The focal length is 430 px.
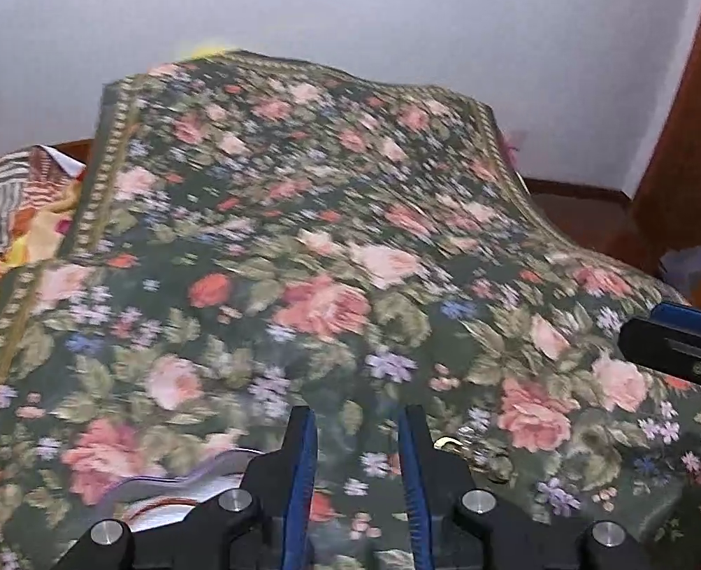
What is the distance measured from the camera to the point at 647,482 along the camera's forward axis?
0.627ft

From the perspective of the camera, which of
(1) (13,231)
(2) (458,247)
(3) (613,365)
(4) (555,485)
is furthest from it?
(1) (13,231)

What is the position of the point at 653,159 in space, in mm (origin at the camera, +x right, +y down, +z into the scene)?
(1573, -689, 1775)

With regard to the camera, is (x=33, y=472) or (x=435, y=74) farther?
(x=435, y=74)

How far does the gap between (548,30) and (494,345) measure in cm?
173.2

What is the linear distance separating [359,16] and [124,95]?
1043 millimetres

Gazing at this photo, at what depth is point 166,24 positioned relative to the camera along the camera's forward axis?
45.17 inches

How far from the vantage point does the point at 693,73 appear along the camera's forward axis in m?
1.381

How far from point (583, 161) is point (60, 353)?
2.287 m

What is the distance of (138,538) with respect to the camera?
6.5 cm

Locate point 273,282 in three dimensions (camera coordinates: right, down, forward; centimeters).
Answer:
(-5.2, -0.2, 29.1)

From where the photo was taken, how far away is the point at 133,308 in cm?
27.6

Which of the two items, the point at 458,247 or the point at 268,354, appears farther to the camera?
the point at 458,247

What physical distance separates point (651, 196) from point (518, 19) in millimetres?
1179

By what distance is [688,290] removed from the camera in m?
1.232

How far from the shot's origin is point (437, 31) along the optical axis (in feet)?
4.502

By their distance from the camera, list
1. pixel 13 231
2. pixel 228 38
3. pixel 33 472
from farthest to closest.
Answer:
1. pixel 228 38
2. pixel 13 231
3. pixel 33 472

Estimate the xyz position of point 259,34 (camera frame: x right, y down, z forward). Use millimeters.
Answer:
(-311, -855, 1263)

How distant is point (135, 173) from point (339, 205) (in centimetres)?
27.6

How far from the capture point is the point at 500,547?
0.060m

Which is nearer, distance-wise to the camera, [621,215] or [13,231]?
[13,231]

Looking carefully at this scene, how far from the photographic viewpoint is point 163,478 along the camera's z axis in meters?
0.175

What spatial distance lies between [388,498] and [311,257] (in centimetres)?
18.1
